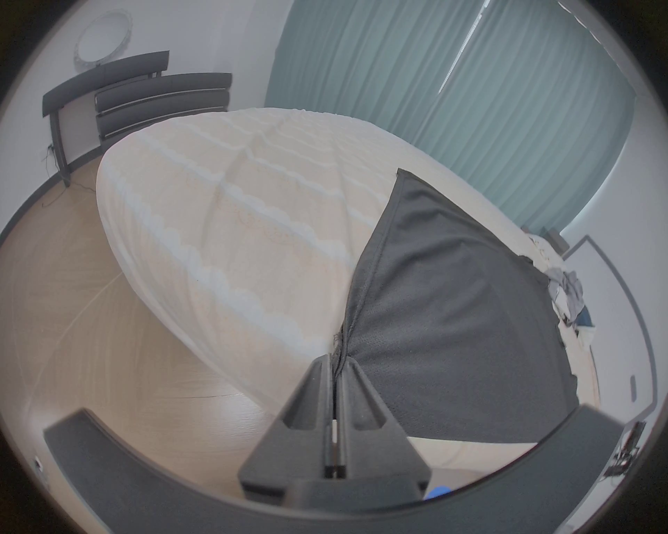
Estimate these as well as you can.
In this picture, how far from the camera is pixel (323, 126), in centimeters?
It's roughly 45.6 centimeters from the lens.
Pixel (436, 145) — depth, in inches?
Close to 46.8 inches.
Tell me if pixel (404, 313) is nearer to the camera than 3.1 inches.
no
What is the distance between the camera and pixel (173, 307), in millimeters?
Maybe 118 millimeters.
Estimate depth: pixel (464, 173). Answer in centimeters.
Approximately 121.0 centimeters.
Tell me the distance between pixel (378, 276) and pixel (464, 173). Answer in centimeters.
It's about 171.6 centimeters.
